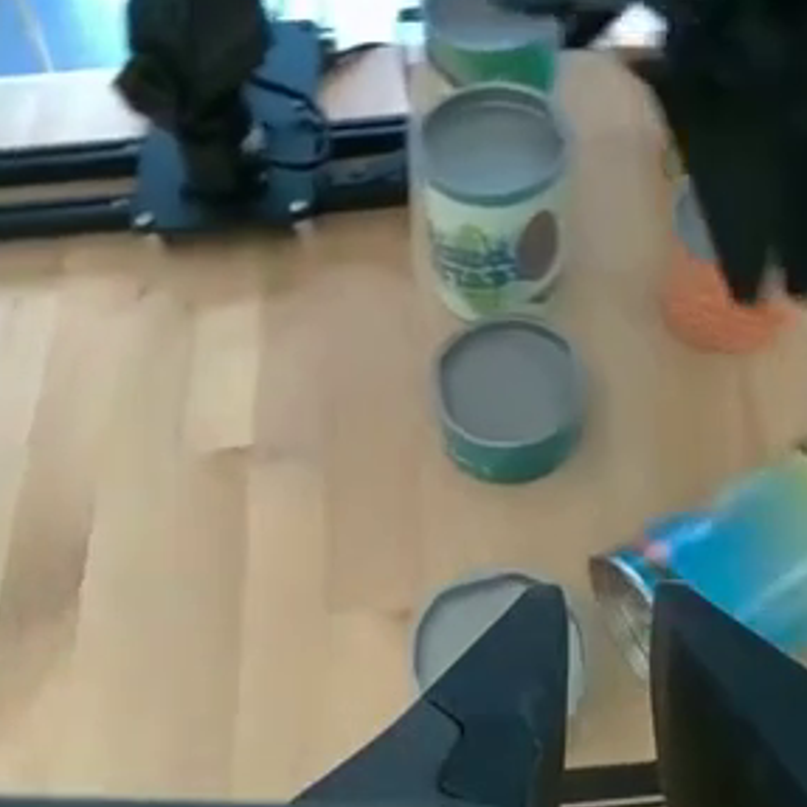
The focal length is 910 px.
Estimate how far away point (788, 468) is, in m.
0.320
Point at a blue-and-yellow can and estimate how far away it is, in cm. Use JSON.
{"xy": [799, 549], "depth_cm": 30.6}
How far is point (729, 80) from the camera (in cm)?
24.9
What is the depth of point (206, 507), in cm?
54.9
